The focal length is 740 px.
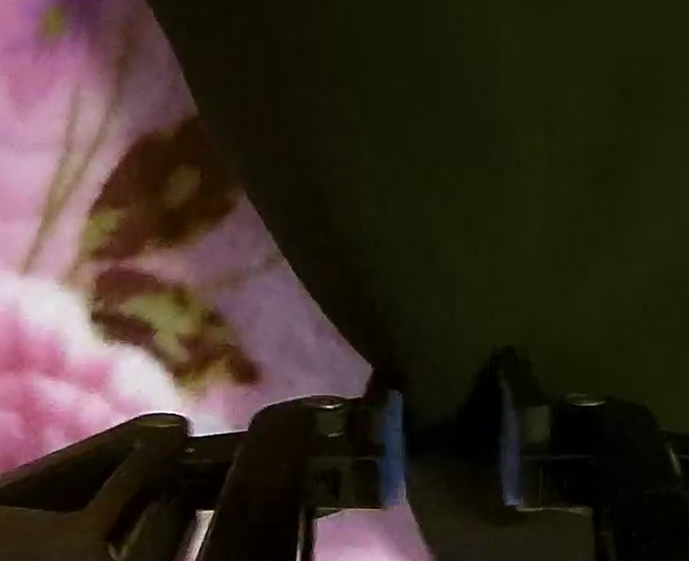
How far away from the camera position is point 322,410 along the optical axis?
0.10 m

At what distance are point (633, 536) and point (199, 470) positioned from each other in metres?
0.05

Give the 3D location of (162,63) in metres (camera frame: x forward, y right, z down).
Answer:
(0.147, -0.038, -0.043)

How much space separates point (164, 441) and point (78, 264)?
6.8 centimetres

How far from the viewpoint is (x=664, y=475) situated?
0.08m

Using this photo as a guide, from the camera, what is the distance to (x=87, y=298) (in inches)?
5.72

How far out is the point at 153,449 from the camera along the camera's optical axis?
86mm

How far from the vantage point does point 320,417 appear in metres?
0.10

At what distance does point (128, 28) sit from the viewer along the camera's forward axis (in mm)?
144

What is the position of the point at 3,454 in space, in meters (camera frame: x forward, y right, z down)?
(0.141, -0.070, 0.036)

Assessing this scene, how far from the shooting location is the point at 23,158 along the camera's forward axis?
5.50 inches

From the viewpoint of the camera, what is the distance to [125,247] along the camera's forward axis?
14.7cm

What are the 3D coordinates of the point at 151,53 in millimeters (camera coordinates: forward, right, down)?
(146, -40, -45)

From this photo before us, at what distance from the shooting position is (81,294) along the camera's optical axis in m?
0.14
